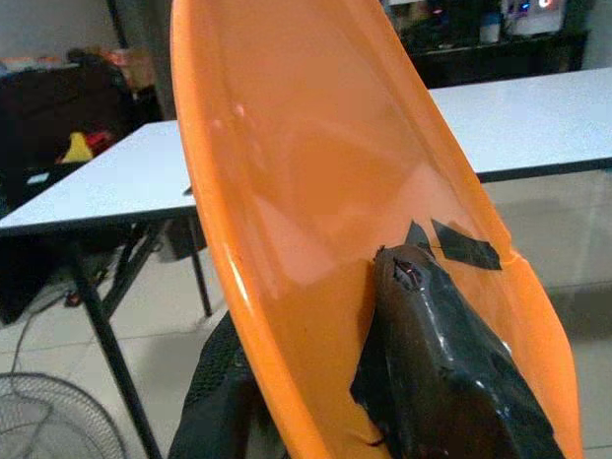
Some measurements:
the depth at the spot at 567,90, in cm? Around 89.1 centimeters.
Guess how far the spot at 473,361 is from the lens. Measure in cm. About 6.0 centimeters.
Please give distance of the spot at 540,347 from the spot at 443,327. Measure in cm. Roughly 12.1 centimeters.
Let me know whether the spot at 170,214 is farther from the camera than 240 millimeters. yes
